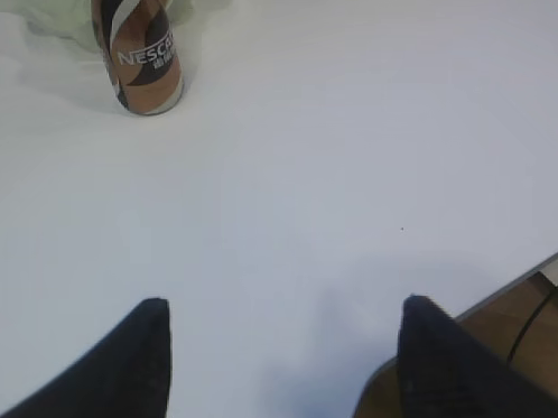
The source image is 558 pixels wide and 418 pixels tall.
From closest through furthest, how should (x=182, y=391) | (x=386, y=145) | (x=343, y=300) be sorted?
1. (x=182, y=391)
2. (x=343, y=300)
3. (x=386, y=145)

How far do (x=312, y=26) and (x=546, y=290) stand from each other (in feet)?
2.733

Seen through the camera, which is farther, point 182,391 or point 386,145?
point 386,145

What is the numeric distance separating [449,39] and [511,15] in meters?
0.072

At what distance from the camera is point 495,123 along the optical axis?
448 millimetres

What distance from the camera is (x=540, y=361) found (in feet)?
3.380

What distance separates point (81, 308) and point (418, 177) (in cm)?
25.8

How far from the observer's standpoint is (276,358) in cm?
34.3

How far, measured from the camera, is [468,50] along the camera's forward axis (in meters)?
0.500

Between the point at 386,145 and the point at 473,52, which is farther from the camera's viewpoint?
the point at 473,52

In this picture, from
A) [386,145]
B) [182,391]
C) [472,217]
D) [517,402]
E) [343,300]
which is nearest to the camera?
[517,402]

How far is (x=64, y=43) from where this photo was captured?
525mm

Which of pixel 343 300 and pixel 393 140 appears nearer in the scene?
pixel 343 300

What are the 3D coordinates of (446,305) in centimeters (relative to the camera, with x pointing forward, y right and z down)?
(36.1, 10.8, 6.2)

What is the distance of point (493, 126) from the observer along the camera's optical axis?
44.7 cm

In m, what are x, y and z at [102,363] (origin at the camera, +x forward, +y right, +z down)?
(0.090, -0.029, 0.025)

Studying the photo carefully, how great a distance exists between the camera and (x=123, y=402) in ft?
0.294

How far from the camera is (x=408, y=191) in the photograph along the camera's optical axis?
413mm

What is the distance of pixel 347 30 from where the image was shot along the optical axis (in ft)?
1.718

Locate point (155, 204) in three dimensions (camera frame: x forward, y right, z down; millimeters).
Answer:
(412, -93, -3)

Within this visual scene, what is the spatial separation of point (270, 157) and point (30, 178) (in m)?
0.187

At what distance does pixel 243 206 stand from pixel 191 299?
81 millimetres

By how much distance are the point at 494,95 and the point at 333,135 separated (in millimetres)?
143
